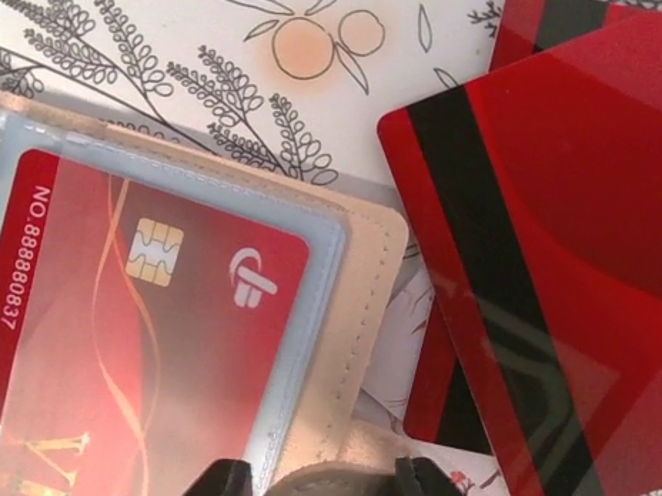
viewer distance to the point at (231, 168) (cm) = 11.4
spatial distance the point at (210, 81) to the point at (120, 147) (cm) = 2.1
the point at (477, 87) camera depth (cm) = 11.0
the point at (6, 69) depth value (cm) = 11.4
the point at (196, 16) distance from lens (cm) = 11.3
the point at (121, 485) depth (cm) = 11.3
